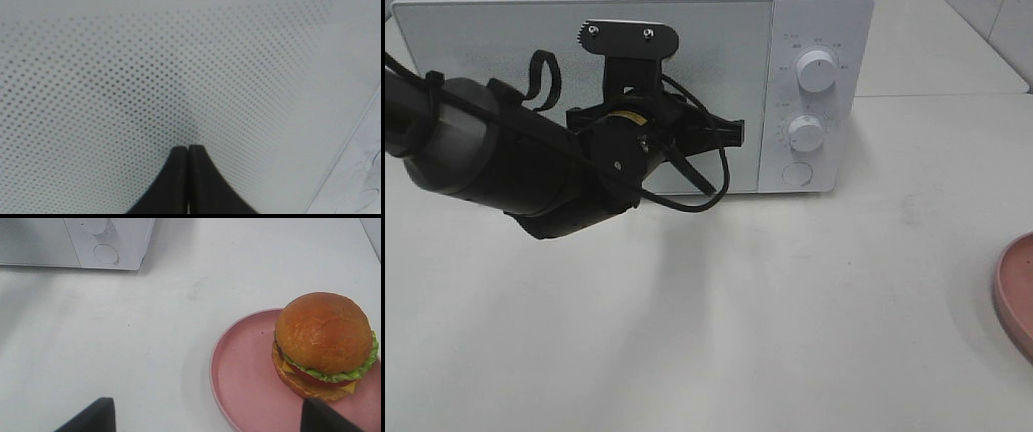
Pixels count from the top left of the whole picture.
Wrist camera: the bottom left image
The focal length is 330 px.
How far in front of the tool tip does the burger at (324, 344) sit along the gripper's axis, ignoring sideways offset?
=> ~0.205 m
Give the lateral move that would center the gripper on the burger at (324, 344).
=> 0.121 m right
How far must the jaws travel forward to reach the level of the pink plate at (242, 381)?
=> ~0.254 m
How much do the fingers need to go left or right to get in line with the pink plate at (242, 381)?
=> 0.046 m right
